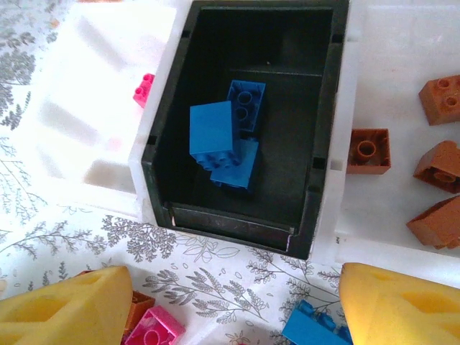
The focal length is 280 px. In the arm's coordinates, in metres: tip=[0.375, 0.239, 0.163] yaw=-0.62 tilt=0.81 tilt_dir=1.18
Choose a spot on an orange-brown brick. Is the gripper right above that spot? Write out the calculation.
Orange-brown brick: at (440, 95)
Spot straight below the gripper: (275, 274)
Error right in the image ≈ 0.140 m
Error up in the image ≈ 0.129 m
Image right, in the arm's axes = (cos(yaw), sin(yaw)) = (cos(-0.62), sin(-0.62)) = (0.814, -0.581)
Image up, in the arm's axes = (-sin(yaw), cos(yaw)) = (0.581, 0.814)
Move = error right · image right + error up · image up = 0.140 · (0.814, -0.581) + 0.129 · (0.581, 0.814) = (0.189, 0.024) m
New position = tip + move = (0.375, 0.239) + (0.189, 0.024) = (0.564, 0.263) m
Length of the move = √(0.189² + 0.024²) = 0.191 m
Lined up (within 0.02 m)? 0.191 ≥ 0.02, so no
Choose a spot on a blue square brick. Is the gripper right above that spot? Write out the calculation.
Blue square brick: at (238, 176)
Spot straight below the gripper: (275, 274)
Error right in the image ≈ -0.020 m
Error up in the image ≈ 0.073 m
Image right, in the arm's axes = (cos(yaw), sin(yaw)) = (cos(-0.62), sin(-0.62)) = (0.814, -0.581)
Image up, in the arm's axes = (-sin(yaw), cos(yaw)) = (0.581, 0.814)
Move = error right · image right + error up · image up = -0.020 · (0.814, -0.581) + 0.073 · (0.581, 0.814) = (0.026, 0.071) m
New position = tip + move = (0.375, 0.239) + (0.026, 0.071) = (0.401, 0.310) m
Length of the move = √(0.026² + 0.071²) = 0.076 m
Lined up (within 0.02 m)? 0.076 ≥ 0.02, so no
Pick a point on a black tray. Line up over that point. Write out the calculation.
Black tray: at (283, 44)
Spot straight below the gripper: (275, 274)
Error right in the image ≈ 0.024 m
Error up in the image ≈ 0.181 m
Image right, in the arm's axes = (cos(yaw), sin(yaw)) = (cos(-0.62), sin(-0.62)) = (0.814, -0.581)
Image up, in the arm's axes = (-sin(yaw), cos(yaw)) = (0.581, 0.814)
Move = error right · image right + error up · image up = 0.024 · (0.814, -0.581) + 0.181 · (0.581, 0.814) = (0.125, 0.133) m
New position = tip + move = (0.375, 0.239) + (0.125, 0.133) = (0.500, 0.372) m
Length of the move = √(0.125² + 0.133²) = 0.183 m
Lined up to begin with (within 0.02 m)? 0.183 ≥ 0.02, so no
